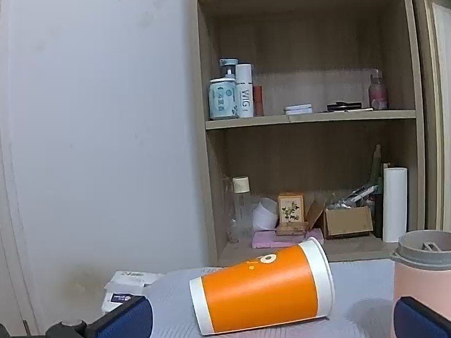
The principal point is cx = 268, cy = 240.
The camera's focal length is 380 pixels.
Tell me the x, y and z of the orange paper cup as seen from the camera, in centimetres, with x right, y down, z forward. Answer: 1.8, 7.0, 35.5
